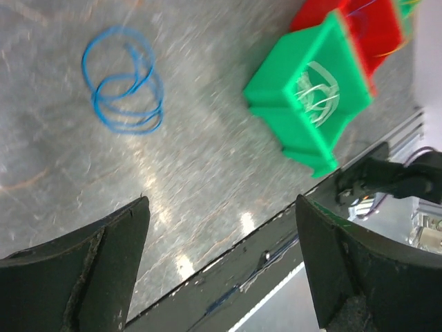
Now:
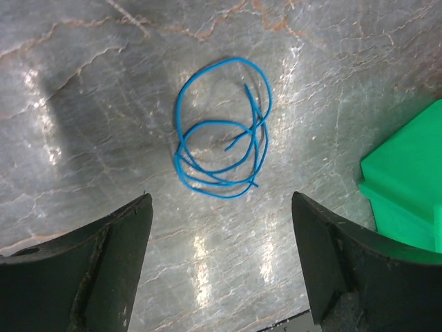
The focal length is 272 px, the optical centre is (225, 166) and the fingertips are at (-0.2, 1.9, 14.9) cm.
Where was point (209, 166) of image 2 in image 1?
[124, 111]
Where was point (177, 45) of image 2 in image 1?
[69, 26]
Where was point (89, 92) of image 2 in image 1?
[15, 68]
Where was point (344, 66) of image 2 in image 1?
[198, 23]
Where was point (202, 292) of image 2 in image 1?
[157, 222]
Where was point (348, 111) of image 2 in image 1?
[216, 55]
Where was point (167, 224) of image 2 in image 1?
[106, 164]
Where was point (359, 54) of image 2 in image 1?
[206, 14]
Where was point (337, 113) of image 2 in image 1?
[208, 57]
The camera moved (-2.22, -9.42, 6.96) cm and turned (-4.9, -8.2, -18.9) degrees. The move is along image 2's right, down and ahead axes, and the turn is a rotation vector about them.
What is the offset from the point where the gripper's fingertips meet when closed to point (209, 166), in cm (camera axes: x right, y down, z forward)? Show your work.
Match in image 1: (124, 111)
Lens distortion: small
Without the rotation = (124, 111) rotated by (4.9, 8.2, 18.9) degrees = (190, 66)
Disparity in y = 66 − 166 = -100 px
Pixels from centre = 66 − 166 = -100 px
Depth = (focal length × move down − pixels from centre × move ahead) ÷ disparity = (272 × (-9.42) − (-100) × 6.96) ÷ (-100) = (-2562.24 − (-696)) ÷ (-100) = -1866.24 ÷ (-100) = 18.7 cm
Right of the camera = (x − centre x) × depth ÷ focal length = (209 − 225) × 18.7 ÷ 272 = -1.1 cm
Down from the camera = (y − centre y) × depth ÷ focal length = (166 − 166) × 18.7 ÷ 272 = 0.0 cm
From the fingertips = (right, down, depth) − fingertips = (-1.1, 0.0, 18.7) − (-0.2, 1.9, 14.9) = (-0.9, -1.9, 3.8) cm
Would the fingertips close on that exact spot? no
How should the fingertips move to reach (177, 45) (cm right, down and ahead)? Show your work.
Match in image 1: (69, 26)
Lens distortion: small
Without the rotation = (69, 26) rotated by (4.9, 8.2, 18.9) degrees = (165, -33)
Disparity in y = -33 − 45 = -78 px
Pixels from centre = -33 − 166 = -199 px
Depth = (focal length × move down − pixels from centre × move ahead) ÷ disparity = (272 × (-9.42) − (-199) × 6.96) ÷ (-78) = (-2562.24 − (-1385.04)) ÷ (-78) = -1177.2 ÷ (-78) = 15.1 cm
Right of the camera = (x − centre x) × depth ÷ focal length = (177 − 225) × 15.1 ÷ 272 = -2.7 cm
Down from the camera = (y − centre y) × depth ÷ focal length = (45 − 166) × 15.1 ÷ 272 = -6.7 cm
From the fingertips = (right, down, depth) − fingertips = (-2.7, -6.7, 15.1) − (-0.2, 1.9, 14.9) = (-2.5, -8.6, 0.2) cm
Would the fingertips close on that exact spot? no
